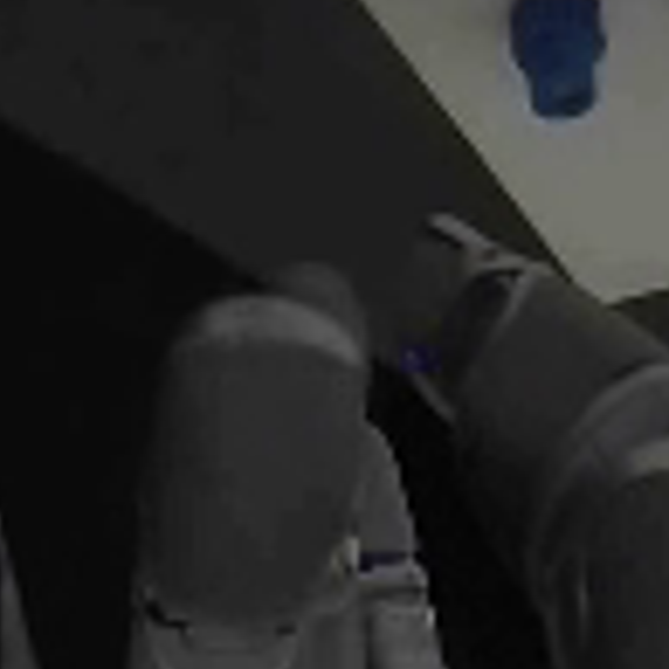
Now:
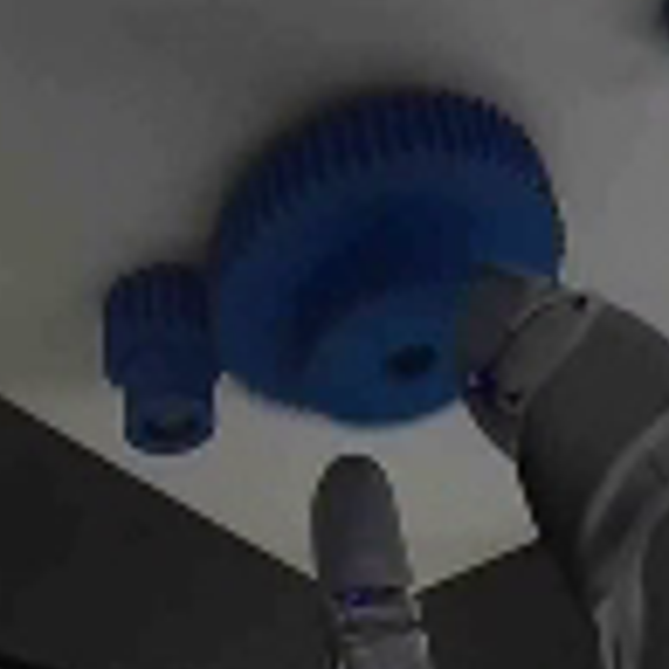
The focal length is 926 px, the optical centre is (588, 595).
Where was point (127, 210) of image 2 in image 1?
out of view
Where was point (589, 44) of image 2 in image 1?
out of view
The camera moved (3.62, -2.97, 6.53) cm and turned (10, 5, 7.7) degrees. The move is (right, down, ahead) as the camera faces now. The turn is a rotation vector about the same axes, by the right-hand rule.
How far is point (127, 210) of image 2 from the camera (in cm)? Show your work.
In image 1: out of view, so can't triangulate
Estimated depth ≈ 12.9 cm
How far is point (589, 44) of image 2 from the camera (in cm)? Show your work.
In image 1: out of view, so can't triangulate
Estimated depth ≈ 13.2 cm
